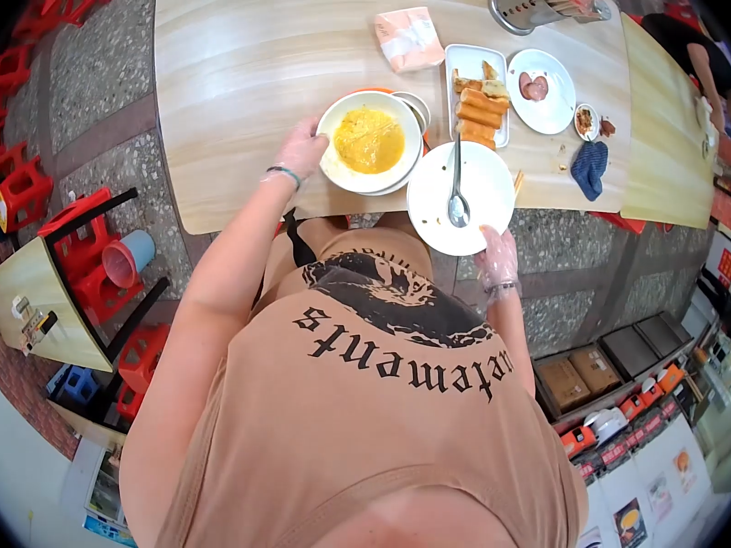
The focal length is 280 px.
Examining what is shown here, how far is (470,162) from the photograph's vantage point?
0.39 meters

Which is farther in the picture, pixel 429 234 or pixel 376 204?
pixel 376 204

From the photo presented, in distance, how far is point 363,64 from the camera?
0.41m

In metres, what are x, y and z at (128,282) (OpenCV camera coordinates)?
(-1.226, 0.038, 1.073)

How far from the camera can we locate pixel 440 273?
1499 mm

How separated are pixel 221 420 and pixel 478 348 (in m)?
0.20

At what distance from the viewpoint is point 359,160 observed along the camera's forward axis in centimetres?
46.3

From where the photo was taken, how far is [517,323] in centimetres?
38.1

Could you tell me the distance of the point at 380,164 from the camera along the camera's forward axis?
18.54 inches

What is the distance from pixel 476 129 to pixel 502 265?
267 millimetres

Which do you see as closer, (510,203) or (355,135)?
(510,203)

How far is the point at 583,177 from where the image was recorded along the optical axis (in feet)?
1.67

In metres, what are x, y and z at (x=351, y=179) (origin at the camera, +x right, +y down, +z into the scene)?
(-0.024, -0.164, 0.465)

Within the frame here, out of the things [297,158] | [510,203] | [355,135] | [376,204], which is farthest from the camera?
[376,204]

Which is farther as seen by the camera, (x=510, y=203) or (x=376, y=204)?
(x=376, y=204)

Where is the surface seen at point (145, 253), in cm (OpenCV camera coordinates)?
(-122.5, -11.8, 120.8)

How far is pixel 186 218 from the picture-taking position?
0.51 m

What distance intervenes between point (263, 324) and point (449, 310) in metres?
0.16

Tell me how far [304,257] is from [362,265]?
3.86 inches

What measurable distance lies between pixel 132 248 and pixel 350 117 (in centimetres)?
143.7

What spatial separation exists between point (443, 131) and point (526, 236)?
1.20 meters

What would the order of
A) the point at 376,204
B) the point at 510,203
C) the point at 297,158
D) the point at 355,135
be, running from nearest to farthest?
the point at 297,158
the point at 510,203
the point at 355,135
the point at 376,204

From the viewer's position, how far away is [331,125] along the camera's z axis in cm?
40.6
